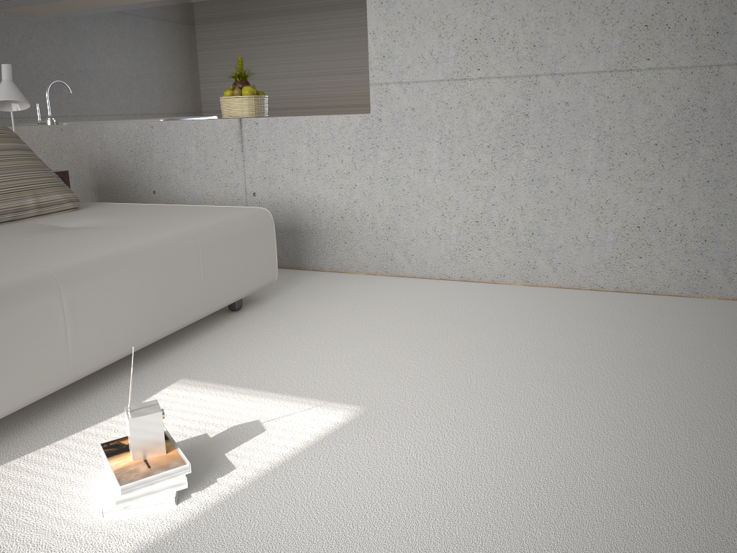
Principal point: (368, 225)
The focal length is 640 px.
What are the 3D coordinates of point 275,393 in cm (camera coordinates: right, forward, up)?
(-35, 239, -63)

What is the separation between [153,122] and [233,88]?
61cm

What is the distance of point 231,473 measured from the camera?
6.12ft

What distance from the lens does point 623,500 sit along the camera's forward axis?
167 centimetres

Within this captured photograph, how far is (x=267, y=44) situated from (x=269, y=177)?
16.2 ft

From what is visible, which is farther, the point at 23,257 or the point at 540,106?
the point at 540,106

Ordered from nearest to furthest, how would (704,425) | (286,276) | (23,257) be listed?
1. (704,425)
2. (23,257)
3. (286,276)

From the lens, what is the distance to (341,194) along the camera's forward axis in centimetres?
406

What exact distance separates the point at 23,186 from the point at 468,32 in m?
2.59

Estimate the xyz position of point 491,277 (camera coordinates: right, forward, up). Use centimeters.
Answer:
(73, 377, -31)

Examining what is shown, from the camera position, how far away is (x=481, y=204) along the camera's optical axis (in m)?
3.72

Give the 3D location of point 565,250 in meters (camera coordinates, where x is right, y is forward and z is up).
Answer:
(1.11, 3.58, -0.14)

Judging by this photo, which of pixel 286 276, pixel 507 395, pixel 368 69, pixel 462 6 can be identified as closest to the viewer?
pixel 507 395

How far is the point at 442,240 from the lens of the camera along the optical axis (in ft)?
12.6

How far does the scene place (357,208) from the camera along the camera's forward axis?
13.2ft

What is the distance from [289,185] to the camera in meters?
4.19

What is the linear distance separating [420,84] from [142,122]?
2.10 meters

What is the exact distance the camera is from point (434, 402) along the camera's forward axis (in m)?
2.27

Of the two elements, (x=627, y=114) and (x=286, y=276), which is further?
(x=286, y=276)

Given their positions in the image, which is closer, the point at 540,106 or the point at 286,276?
the point at 540,106

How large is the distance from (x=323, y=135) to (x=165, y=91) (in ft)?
17.2

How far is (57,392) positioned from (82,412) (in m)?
0.25

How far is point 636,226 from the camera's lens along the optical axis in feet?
11.2
